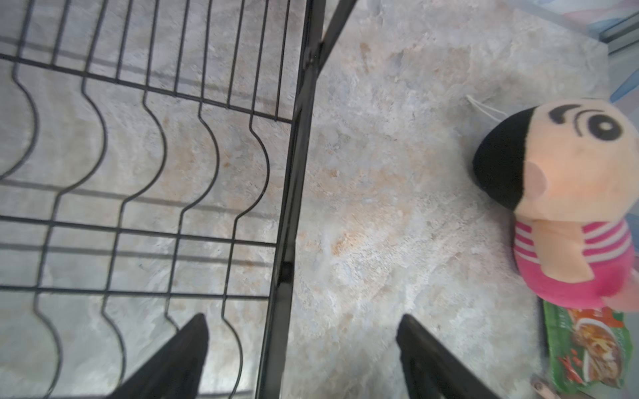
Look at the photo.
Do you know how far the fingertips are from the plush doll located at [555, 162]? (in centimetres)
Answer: about 22.0 cm
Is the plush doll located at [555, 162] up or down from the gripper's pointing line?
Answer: up
